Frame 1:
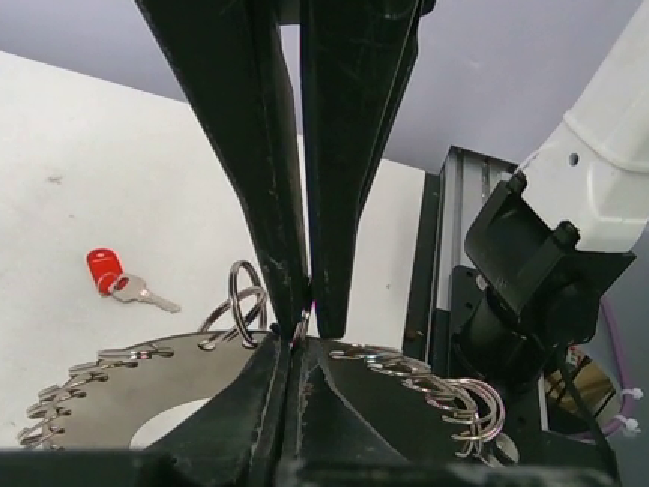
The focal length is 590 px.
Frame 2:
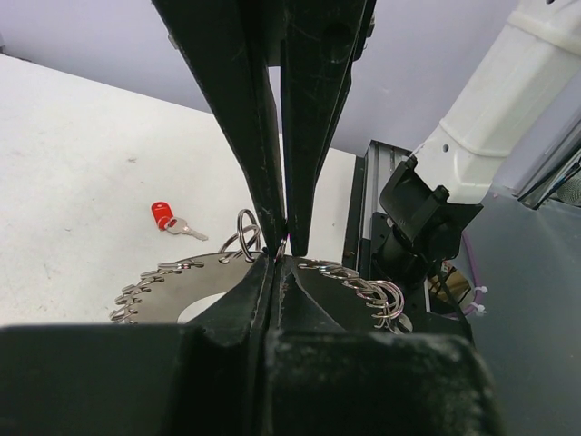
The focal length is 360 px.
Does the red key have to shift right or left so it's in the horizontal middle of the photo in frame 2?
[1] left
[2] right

[2] right

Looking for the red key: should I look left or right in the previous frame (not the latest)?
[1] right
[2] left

[2] left

